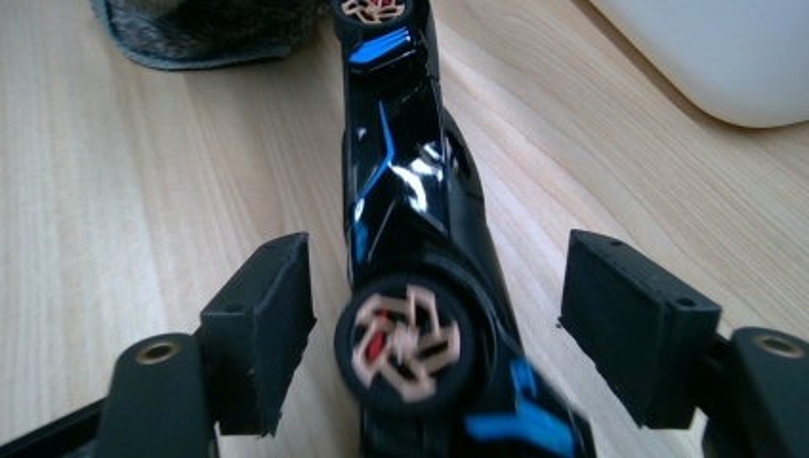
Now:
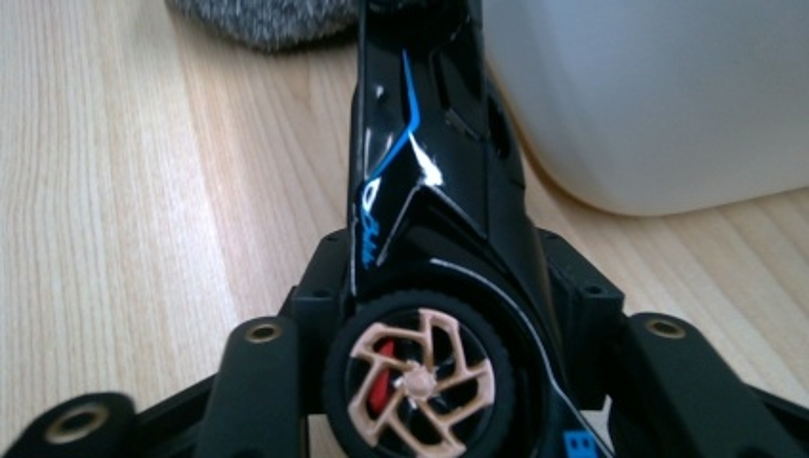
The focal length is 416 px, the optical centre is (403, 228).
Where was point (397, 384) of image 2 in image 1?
moved
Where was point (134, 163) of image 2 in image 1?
[93, 341]
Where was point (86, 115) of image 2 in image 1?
[39, 285]
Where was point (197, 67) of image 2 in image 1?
[164, 219]
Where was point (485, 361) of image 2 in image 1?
moved
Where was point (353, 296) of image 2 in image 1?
on the gripper
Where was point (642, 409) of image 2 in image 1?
on the gripper
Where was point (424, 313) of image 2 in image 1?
moved
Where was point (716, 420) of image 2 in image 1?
on the gripper
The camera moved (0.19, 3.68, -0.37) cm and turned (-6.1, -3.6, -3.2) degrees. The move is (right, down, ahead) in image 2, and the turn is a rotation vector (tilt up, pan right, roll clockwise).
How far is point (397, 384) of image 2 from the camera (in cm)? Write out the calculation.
In image 1: it moved, so can't triangulate
Depth ≈ 6.4 cm
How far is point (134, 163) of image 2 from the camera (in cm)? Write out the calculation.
In image 1: (93, 341)
Lens distortion: small
With the camera's turn undone = (93, 341) rotated by (6.1, 3.6, 3.2) degrees = (133, 275)
Parallax in y = 275 - 163 = 112 px
Pixels from centre = 275 - 228 = 47 px
Depth = (focal length * move down - pixels from centre * move ahead) / parallax = (416 * 3.68 - 47 * (-0.37)) / 112 = (1530.88 - (-17.39)) / 112 = 1548.27 / 112 = 13.8 cm
